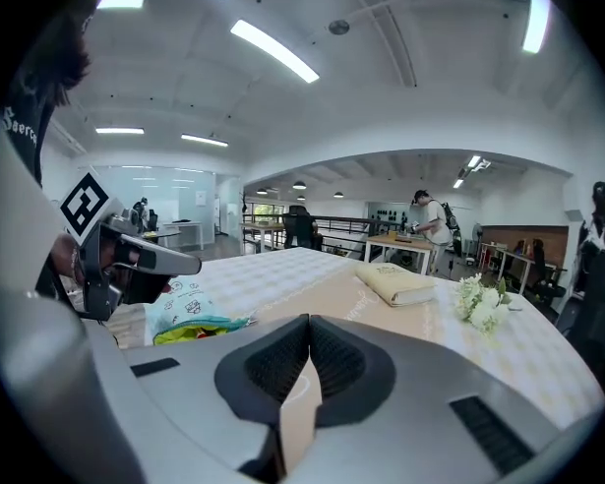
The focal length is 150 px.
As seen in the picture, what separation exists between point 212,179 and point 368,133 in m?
4.638

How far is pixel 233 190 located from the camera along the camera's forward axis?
15.606ft

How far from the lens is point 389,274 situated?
40.3 cm

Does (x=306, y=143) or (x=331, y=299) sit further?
(x=306, y=143)

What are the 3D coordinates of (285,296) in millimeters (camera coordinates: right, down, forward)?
(-43, 138, 363)

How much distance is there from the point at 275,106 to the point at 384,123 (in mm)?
2630

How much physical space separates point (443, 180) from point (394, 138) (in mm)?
3226

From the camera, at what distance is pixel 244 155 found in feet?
15.701

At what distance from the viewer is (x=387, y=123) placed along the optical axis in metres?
1.935

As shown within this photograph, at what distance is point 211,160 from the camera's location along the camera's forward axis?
4.057 metres

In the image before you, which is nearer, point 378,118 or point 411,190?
point 378,118

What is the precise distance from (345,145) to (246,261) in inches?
115.67

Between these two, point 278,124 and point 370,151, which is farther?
point 278,124

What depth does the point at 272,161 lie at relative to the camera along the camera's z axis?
12.956 feet

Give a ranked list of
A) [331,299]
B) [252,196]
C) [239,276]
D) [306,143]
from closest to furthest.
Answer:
1. [331,299]
2. [239,276]
3. [306,143]
4. [252,196]

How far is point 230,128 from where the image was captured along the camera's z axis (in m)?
3.652

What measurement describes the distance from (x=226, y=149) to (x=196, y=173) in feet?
4.298

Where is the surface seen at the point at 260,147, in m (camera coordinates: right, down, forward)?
(-1.394, -3.076, 4.270)

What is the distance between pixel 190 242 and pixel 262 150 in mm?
3598

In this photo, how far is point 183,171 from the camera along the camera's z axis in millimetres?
3577

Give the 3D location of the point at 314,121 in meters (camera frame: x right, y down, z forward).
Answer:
(0.244, -2.777, 2.860)

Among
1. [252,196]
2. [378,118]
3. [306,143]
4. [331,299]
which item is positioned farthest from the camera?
[252,196]

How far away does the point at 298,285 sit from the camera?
0.427m
